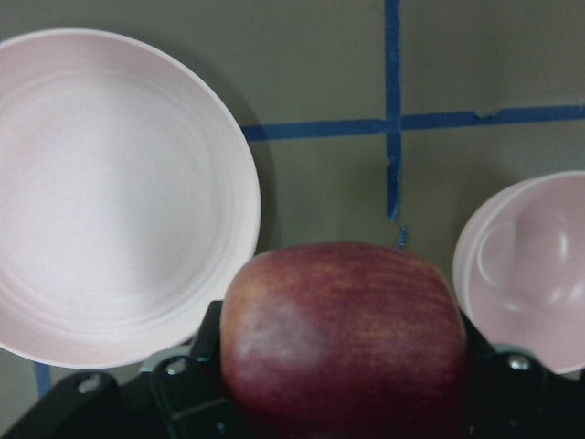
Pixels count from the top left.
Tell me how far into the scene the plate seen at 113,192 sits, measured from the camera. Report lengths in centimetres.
26.7 centimetres.
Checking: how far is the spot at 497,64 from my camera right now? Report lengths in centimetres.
27.4 centimetres.
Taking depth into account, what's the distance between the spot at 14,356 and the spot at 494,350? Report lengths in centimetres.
30.3 centimetres.
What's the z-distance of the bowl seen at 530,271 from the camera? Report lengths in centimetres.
30.2 centimetres.
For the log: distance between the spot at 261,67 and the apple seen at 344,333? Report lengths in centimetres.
19.9 centimetres.
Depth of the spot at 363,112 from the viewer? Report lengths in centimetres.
27.3 centimetres.
